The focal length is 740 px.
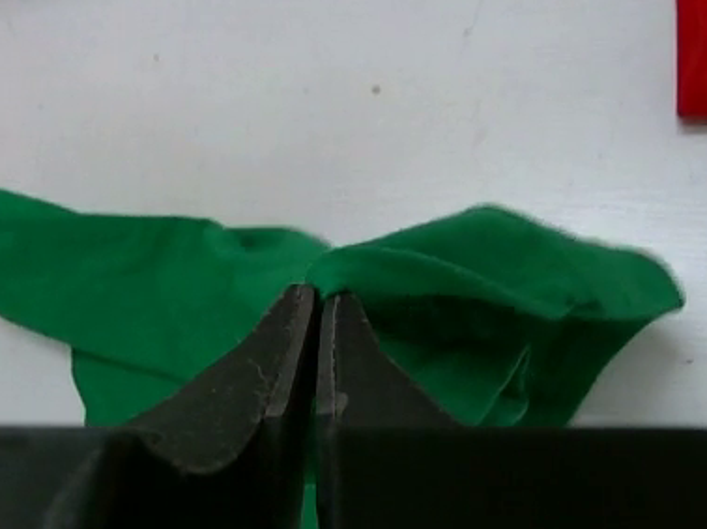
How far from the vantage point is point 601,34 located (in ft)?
1.504

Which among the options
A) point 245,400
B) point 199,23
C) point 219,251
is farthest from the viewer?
point 199,23

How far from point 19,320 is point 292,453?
19.56 inches

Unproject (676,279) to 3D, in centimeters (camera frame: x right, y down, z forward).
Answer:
(17.8, 0.8, 40.5)

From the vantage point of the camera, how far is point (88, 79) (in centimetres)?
62.4

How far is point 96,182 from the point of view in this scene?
58.8cm

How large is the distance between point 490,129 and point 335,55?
0.136m

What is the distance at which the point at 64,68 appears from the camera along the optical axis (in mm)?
639

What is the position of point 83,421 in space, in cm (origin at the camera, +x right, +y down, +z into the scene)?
(-19.5, 11.3, 53.1)

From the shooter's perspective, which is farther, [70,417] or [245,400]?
[70,417]

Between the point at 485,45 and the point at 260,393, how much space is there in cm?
44.0

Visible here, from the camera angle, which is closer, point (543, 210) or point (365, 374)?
point (365, 374)

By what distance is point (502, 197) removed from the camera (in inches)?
17.96

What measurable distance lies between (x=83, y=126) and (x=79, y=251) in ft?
0.436

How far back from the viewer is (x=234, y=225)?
1.724 feet

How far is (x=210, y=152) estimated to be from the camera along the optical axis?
0.551m

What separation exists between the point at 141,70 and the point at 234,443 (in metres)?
0.583

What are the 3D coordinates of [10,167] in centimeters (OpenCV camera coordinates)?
(-30.0, -8.5, 63.2)

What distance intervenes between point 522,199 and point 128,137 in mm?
324

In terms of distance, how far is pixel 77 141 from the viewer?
23.97 inches

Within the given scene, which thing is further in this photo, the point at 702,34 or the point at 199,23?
the point at 199,23

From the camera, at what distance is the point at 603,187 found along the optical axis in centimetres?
43.4

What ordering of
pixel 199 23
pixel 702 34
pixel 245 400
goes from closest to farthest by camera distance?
1. pixel 245 400
2. pixel 702 34
3. pixel 199 23
